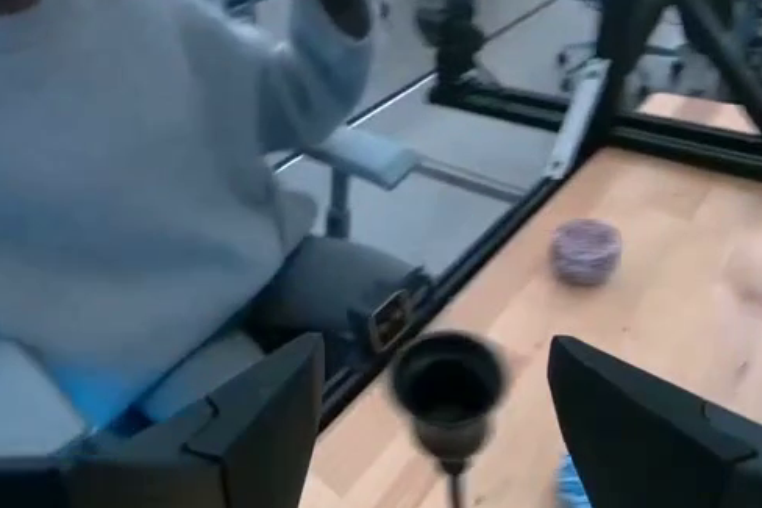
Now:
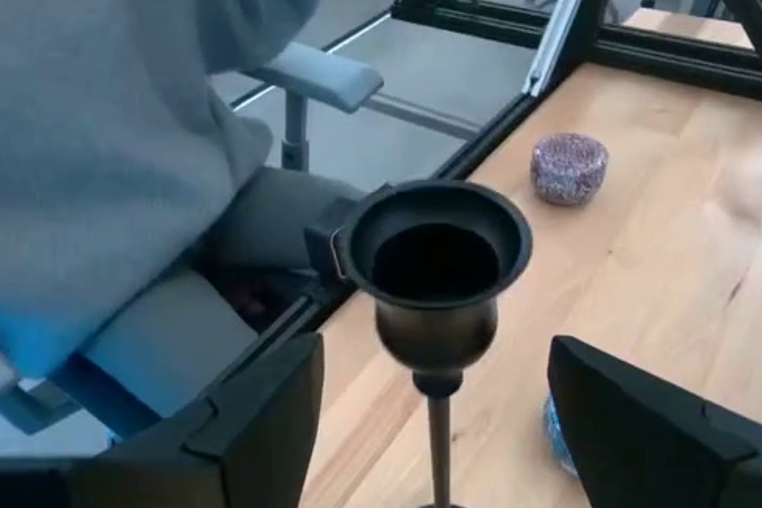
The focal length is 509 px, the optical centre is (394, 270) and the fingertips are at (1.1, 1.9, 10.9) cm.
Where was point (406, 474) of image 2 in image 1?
out of view
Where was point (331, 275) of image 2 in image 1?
[368, 348]
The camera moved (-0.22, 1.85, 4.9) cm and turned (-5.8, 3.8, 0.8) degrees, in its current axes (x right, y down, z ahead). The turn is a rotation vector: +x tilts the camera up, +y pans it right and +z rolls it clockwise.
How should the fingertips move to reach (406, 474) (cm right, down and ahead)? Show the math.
In image 1: out of view, so can't triangulate
Estimated depth ≈ 28.7 cm
Right of the camera = (x - centre x) * depth / focal length = (406 - 394) * 28.7 / 509 = 0.7 cm
Down from the camera = (y - centre y) * depth / focal length = (474 - 270) * 28.7 / 509 = 11.5 cm
Offset = (right, down, depth) - fingertips = (0.7, 11.5, 28.7) - (1.1, 1.9, 10.9) = (-0.4, 9.6, 17.8) cm
Would closing now pinch that exact spot? no
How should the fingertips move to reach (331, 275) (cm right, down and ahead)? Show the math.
In image 1: (368, 348)
Lens distortion: small
Corrected for the turn = (368, 348) rotated by (5.8, -3.8, -0.8) degrees = (335, 297)
Parallax in y = 297 - 275 = 22 px
Pixels from centre = 297 - 270 = 27 px
Depth = (focal length * move down - pixels from centre * move ahead) / parallax = (509 * 1.85 - 27 * 4.9) / 22 = (941.65 - 132.3) / 22 = 809.35 / 22 = 36.8 cm
Right of the camera = (x - centre x) * depth / focal length = (331 - 394) * 36.8 / 509 = -4.6 cm
Down from the camera = (y - centre y) * depth / focal length = (275 - 270) * 36.8 / 509 = 0.4 cm
Offset = (right, down, depth) - fingertips = (-4.6, 0.4, 36.8) - (1.1, 1.9, 10.9) = (-5.7, -1.5, 25.9) cm
Would closing now pinch that exact spot? no
